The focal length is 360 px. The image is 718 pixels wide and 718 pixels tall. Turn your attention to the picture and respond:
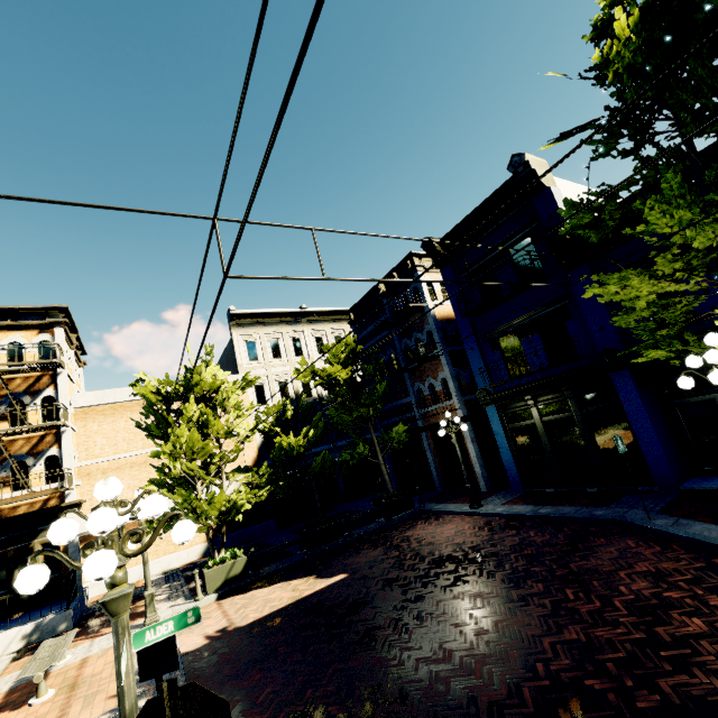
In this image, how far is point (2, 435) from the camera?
1379 cm

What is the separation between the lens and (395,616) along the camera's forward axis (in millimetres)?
7363

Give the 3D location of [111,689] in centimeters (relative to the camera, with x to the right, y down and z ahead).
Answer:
(-493, 659, 716)

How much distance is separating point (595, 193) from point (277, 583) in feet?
44.3

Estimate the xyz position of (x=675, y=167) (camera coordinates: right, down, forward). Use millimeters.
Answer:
(6666, -4023, 7551)

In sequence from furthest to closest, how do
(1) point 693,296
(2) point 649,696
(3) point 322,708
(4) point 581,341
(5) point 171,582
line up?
(5) point 171,582, (4) point 581,341, (1) point 693,296, (3) point 322,708, (2) point 649,696

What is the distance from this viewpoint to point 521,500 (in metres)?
13.0

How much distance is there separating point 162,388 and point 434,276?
45.2ft

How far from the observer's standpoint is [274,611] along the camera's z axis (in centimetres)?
916

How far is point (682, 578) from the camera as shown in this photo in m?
6.14

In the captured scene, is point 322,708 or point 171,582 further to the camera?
point 171,582

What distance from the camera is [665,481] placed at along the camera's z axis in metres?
10.1

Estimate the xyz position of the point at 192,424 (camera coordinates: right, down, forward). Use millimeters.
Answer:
(-5670, 2234, 12219)

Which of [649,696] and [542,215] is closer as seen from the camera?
[649,696]

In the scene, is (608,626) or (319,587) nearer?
(608,626)

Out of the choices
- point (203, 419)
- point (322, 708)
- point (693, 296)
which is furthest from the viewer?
point (203, 419)

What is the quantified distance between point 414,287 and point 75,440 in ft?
59.5

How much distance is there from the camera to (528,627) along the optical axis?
19.3 feet

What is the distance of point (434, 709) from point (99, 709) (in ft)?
20.6

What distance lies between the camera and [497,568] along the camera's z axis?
27.4 feet

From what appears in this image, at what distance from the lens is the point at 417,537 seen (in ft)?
40.0

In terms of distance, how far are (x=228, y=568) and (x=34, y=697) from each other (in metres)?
4.96

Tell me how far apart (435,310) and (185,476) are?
43.2ft
